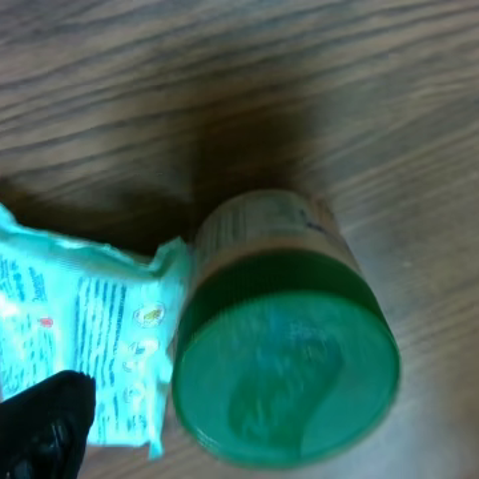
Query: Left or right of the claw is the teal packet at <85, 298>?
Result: left
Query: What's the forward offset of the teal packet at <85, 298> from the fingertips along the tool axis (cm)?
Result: 6.4 cm
